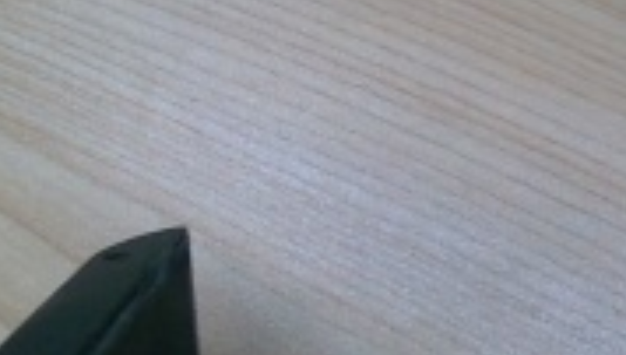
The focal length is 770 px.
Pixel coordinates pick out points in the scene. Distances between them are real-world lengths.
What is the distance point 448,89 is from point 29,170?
0.069 metres

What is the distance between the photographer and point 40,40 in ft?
0.467

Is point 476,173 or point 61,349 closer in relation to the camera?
point 61,349

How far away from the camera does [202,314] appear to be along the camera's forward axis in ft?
0.363

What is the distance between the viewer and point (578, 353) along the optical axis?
0.101 metres

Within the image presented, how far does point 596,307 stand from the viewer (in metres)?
0.104

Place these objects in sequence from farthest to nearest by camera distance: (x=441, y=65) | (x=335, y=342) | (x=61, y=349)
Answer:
(x=441, y=65) → (x=335, y=342) → (x=61, y=349)

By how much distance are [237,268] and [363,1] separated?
0.056 m

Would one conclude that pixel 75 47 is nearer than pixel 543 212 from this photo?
No

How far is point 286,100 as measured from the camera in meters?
0.130

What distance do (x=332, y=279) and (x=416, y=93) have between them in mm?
37

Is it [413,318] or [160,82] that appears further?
[160,82]

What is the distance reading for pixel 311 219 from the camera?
117 mm

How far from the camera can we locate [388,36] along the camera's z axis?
0.135 meters

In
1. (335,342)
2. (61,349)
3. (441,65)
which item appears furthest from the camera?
(441,65)

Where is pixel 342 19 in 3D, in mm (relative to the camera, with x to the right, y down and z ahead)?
(6, -28, 139)

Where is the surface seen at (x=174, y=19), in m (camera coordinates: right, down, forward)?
(-0.024, -0.028, 0.142)

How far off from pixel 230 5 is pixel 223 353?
66 millimetres

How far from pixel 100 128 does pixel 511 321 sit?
7.3 centimetres

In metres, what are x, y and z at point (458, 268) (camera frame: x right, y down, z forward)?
(0.021, 0.013, 0.110)

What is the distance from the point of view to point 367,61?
5.23 inches

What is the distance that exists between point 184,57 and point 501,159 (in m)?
0.057

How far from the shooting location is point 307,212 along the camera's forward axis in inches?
4.63
